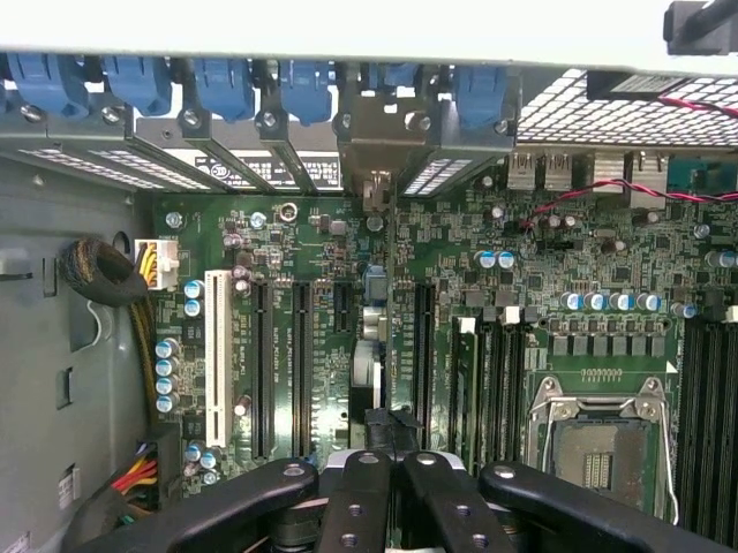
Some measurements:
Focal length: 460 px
Operator: Where along the depth axis is pixel (257,250), counting from the camera?
Robot: approx. 228 millimetres
Operator: Say how much deeper pixel (436,393) sits than pixel (311,80).
Robot: approx. 129 millimetres
Operator: Is the camera closer to pixel (53,350) than to pixel (564,395)?
Robot: yep
Operator: What is the Euclidean distance between pixel (265,30) and pixel (257,250)?
Robot: approx. 159 millimetres
Operator: Depth estimate for pixel (265,30), please.
Robot: approx. 77 millimetres
Operator: Could you estimate how far pixel (178,29) is from the camera?
Robot: approx. 76 millimetres
Operator: Estimate, in the real 3D scene, the distance from pixel (53,350) to pixel (178,29).
Robot: approx. 138 millimetres
Operator: Distance, pixel (311,80) to pixel (436,393)?
Robot: approx. 173 millimetres
